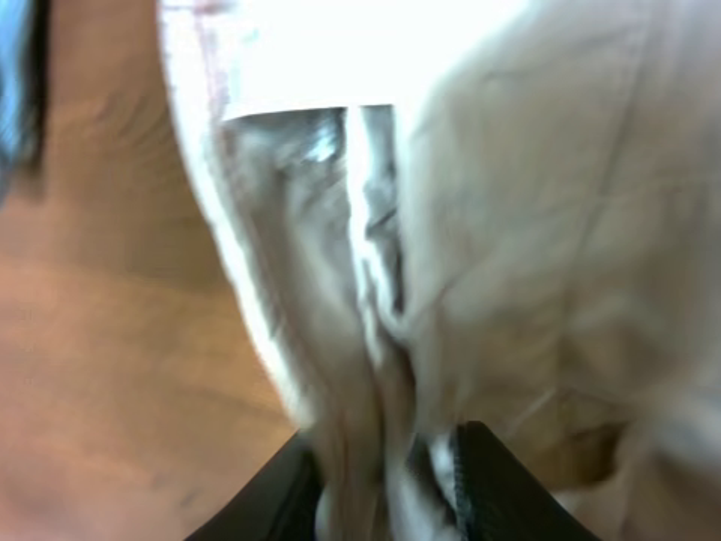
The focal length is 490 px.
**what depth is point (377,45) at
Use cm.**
Around 19.8 cm.

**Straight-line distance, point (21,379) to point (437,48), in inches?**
Looks like 18.8 in.

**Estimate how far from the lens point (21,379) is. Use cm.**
I'd estimate 46.6 cm.

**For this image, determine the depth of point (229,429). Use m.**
The depth is 0.329 m.

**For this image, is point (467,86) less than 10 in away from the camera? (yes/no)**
yes

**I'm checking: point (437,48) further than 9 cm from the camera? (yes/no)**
yes

